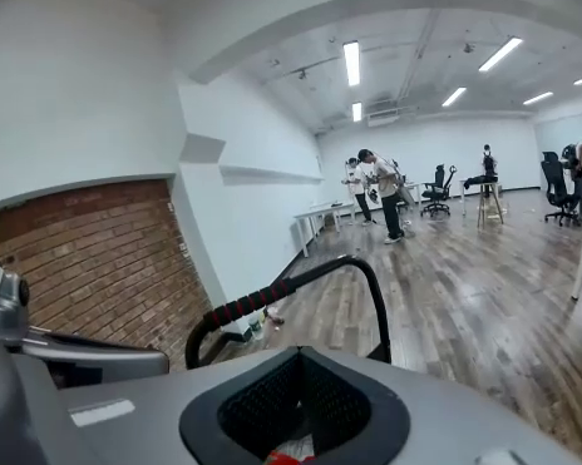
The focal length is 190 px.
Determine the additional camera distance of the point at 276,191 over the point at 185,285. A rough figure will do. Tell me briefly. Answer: Just about 1.7 meters.
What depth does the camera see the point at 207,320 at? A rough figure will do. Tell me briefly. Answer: 0.3 meters or so.
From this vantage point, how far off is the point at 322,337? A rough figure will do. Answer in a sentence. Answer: That's 1.2 meters.
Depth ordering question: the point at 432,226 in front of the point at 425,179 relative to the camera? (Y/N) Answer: Y.
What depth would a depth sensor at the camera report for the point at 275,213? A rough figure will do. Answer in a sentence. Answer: I'd estimate 2.7 meters.
